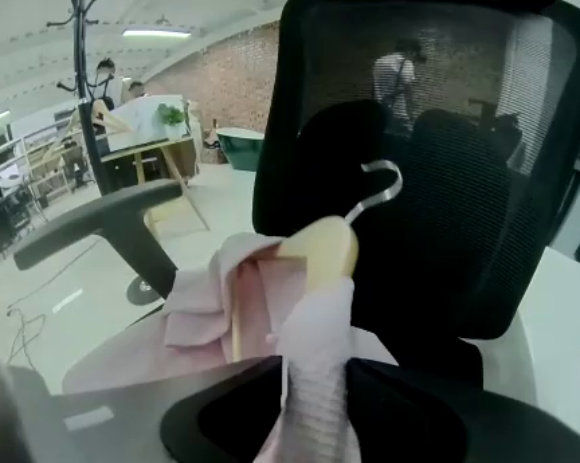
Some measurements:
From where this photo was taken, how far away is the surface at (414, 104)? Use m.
0.22 metres
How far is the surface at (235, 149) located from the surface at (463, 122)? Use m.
3.57 metres
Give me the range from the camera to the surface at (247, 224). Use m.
1.82 metres
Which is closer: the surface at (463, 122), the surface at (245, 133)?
the surface at (463, 122)
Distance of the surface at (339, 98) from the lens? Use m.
0.28 metres
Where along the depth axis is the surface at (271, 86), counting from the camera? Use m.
3.12 metres
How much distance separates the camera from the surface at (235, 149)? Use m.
3.35 metres
